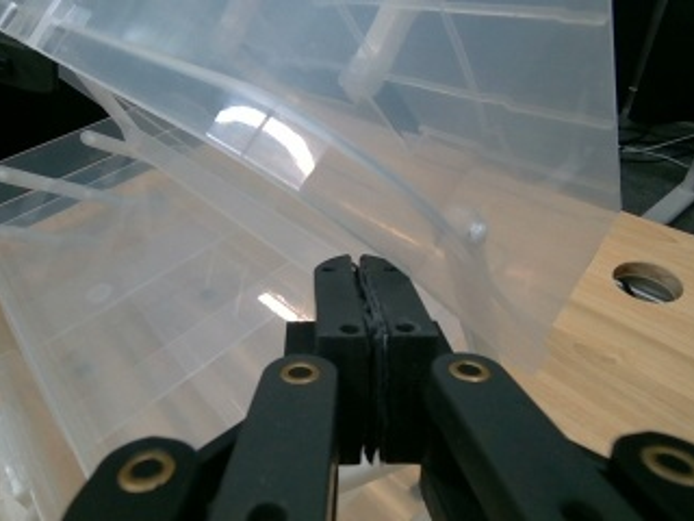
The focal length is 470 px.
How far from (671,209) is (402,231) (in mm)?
1661

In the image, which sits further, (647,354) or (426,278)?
(647,354)

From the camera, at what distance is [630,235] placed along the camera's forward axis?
1.477 feet

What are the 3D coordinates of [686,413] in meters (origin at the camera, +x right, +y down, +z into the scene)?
(0.215, 0.097, 0.313)

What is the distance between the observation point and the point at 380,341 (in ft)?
0.262

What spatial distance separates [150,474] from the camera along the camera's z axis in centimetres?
5.3

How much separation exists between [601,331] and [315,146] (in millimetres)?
347

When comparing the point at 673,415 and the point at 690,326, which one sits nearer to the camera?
the point at 673,415

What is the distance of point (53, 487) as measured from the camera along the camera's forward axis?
0.215 meters

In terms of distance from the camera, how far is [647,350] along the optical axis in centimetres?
35.2

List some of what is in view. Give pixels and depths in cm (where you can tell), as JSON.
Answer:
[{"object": "lid", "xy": [378, 111], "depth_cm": 9.8}, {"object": "box", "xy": [161, 315]}]

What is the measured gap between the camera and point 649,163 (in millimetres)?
1692

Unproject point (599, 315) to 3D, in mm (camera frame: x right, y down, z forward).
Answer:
(196, 43, 380)

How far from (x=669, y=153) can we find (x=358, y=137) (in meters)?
2.018

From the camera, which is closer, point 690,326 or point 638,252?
point 690,326

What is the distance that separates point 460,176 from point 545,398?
0.265 meters

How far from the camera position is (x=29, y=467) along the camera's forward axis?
21.0 centimetres

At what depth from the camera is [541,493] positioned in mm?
49
